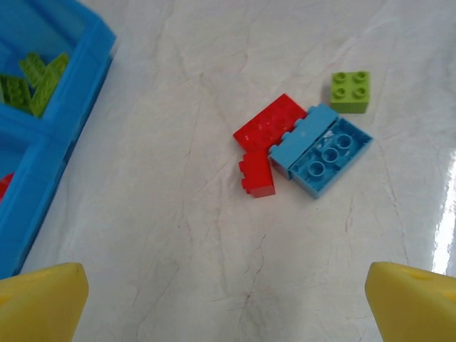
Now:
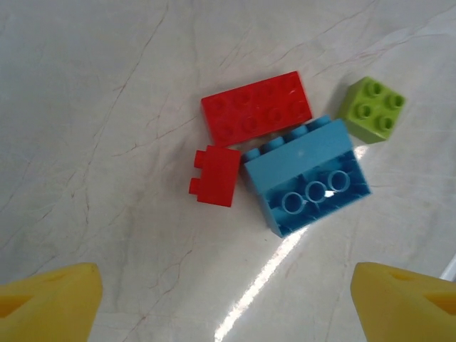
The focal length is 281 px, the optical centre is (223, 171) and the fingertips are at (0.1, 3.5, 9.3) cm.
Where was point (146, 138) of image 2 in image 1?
[211, 175]
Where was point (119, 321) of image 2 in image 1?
[232, 304]
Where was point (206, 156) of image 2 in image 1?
[244, 162]
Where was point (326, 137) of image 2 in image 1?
[316, 117]
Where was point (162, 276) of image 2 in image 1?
[251, 260]
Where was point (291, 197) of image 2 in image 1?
[313, 165]
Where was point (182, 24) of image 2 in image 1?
[210, 105]
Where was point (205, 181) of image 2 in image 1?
[249, 177]
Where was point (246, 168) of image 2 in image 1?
[271, 157]
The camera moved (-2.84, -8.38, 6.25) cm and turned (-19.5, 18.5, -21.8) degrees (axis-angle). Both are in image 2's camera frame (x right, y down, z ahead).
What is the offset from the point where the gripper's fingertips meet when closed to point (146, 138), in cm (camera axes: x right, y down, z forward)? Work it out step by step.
Same point in image 1: (211, 175)
Lens distortion: small
Corrected for the turn = (211, 175) rotated by (19.5, -18.5, 21.8) degrees = (132, 50)
Disparity in y = 50 − 138 = -88 px
Pixels from centre = 50 − 171 = -121 px
Depth = (focal length × move down − pixels from centre × move ahead) / disparity = (281 × (-8.38) − (-121) × 6.25) / (-88) = (-2354.78 − (-756.25)) / (-88) = -1598.53 / (-88) = 18.2 cm
Right of the camera = (x − centre x) × depth / focal length = (146 − 223) × 18.2 / 281 = -5.0 cm
Down from the camera = (y − centre y) × depth / focal length = (138 − 171) × 18.2 / 281 = -2.1 cm
From the fingertips = (right, down, depth) − fingertips = (-5.0, -2.1, 18.2) − (0.1, 3.5, 9.3) = (-5.1, -5.6, 8.9) cm
Would the fingertips close on that exact spot? no
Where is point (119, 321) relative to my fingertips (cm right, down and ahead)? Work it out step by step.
Same point in image 1: (232, 304)
Lens distortion: small
Corrected for the turn = (232, 304) rotated by (19.5, -18.5, 21.8) degrees = (112, 183)
Disparity in y = 183 − 321 = -138 px
Pixels from centre = 183 − 171 = 12 px
Depth = (focal length × move down − pixels from centre × move ahead) / disparity = (281 × (-8.38) − 12 × 6.25) / (-138) = (-2354.78 − 75) / (-138) = -2429.78 / (-138) = 17.6 cm
Right of the camera ≈ -6.6 cm
Down from the camera ≈ 9.6 cm
From the fingertips = (right, down, depth) − fingertips = (-6.6, 9.6, 17.6) − (0.1, 3.5, 9.3) = (-6.7, 6.1, 8.3) cm
Would the fingertips close on that exact spot? no
